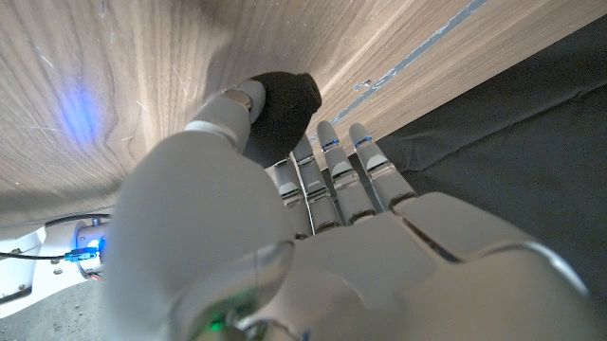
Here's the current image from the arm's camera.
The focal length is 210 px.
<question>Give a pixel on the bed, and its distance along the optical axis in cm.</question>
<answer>Not in this picture</answer>
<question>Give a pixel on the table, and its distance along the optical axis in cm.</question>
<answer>x=124, y=66, 14 cm</answer>
